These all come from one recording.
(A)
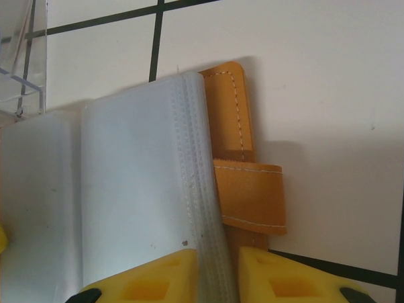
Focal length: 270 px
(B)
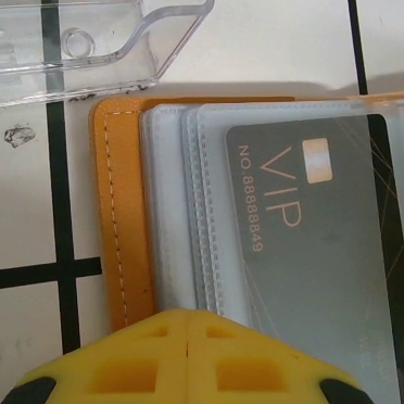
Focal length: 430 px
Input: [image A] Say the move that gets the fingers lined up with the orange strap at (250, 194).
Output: right by 1.0 cm and up by 2.6 cm
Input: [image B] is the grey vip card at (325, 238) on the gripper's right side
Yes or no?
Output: yes
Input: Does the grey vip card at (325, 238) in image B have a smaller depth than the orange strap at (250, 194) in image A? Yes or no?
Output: no
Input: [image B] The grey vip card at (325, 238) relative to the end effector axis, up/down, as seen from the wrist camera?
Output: up by 1.0 cm
